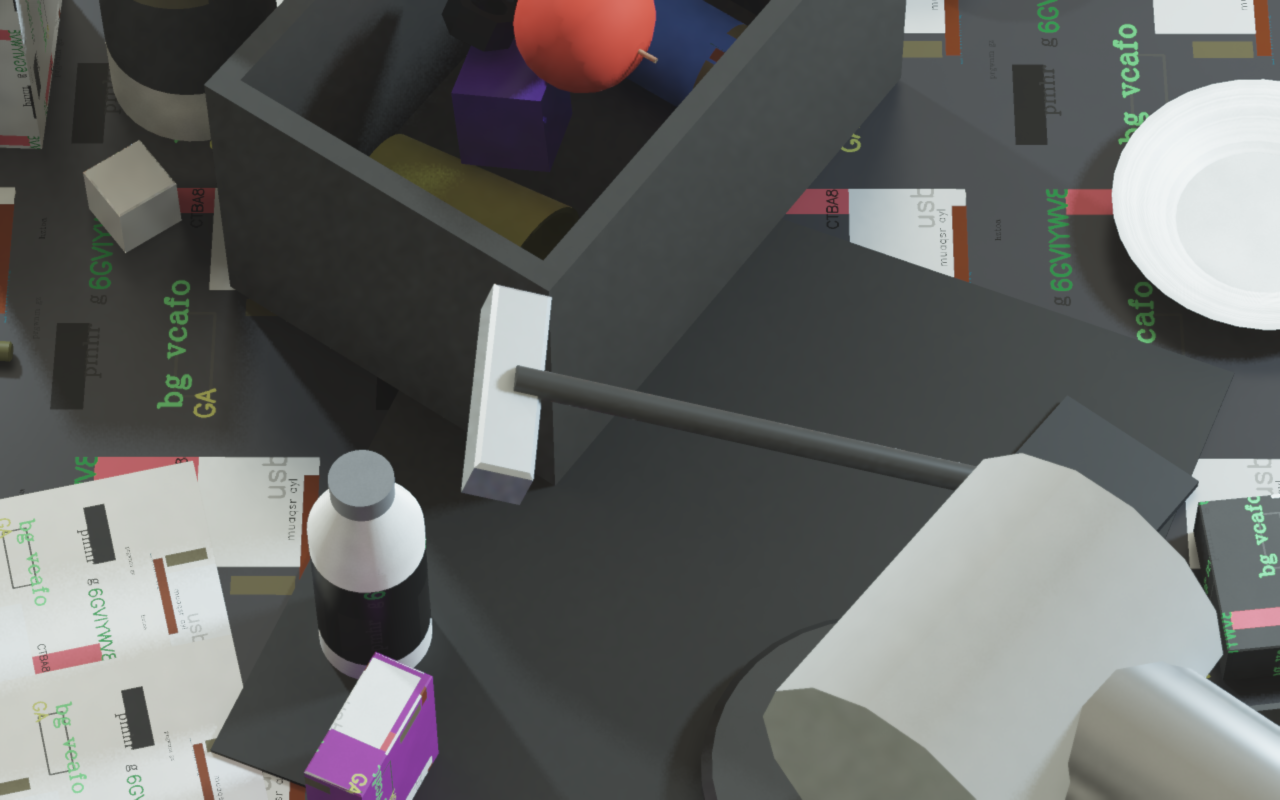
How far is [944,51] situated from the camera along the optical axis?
255.1 cm

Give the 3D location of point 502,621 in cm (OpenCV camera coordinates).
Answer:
(-6.6, 10.6, 236.8)

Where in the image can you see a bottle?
(369, 566)

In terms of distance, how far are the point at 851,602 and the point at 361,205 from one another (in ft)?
0.992

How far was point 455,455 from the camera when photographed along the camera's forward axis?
241.7cm

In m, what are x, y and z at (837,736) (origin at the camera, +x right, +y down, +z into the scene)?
(0.067, 0.114, 1.684)

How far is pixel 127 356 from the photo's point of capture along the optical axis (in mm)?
2452

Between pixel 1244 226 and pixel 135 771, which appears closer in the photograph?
pixel 135 771

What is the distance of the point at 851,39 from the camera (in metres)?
2.442

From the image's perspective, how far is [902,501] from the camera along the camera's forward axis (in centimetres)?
240.3

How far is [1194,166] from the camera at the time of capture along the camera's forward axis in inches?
98.61

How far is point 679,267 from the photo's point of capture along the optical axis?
2399 mm

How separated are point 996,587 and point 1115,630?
0.043m

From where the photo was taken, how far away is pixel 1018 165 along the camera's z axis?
251.2cm

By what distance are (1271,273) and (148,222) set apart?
0.560m

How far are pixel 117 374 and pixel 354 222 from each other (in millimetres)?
180

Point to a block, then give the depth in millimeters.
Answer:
(132, 196), 2462 millimeters

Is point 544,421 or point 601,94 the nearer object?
point 544,421
